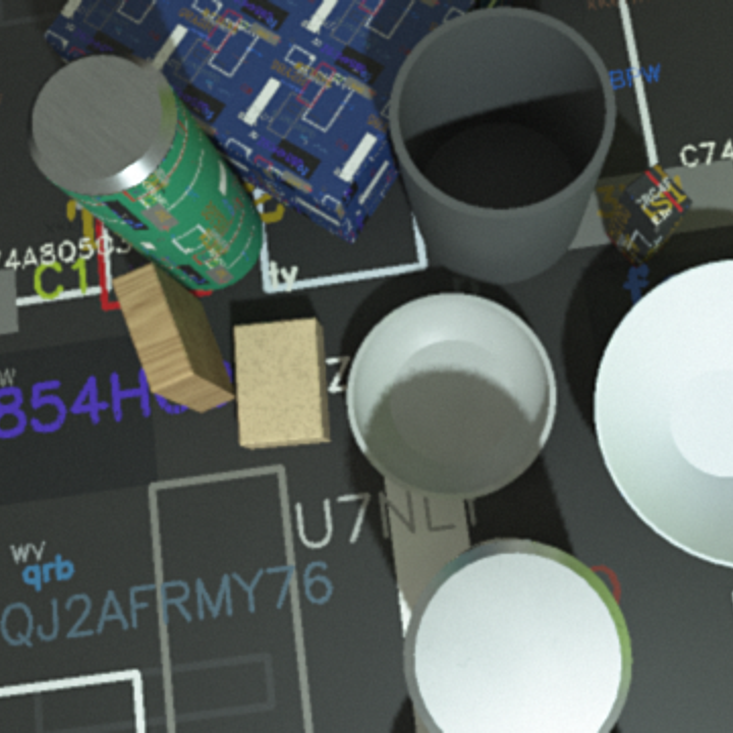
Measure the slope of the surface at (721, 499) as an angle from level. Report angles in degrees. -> About 48°
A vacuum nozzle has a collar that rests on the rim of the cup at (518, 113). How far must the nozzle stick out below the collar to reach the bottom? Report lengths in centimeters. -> About 9.0 cm
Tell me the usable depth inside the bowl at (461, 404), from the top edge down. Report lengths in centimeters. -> About 1.8 cm
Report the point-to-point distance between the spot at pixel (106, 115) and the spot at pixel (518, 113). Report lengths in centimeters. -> About 19.1 cm
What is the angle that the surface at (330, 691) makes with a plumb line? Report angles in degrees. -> About 90°
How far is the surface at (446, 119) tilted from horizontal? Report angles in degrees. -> About 89°
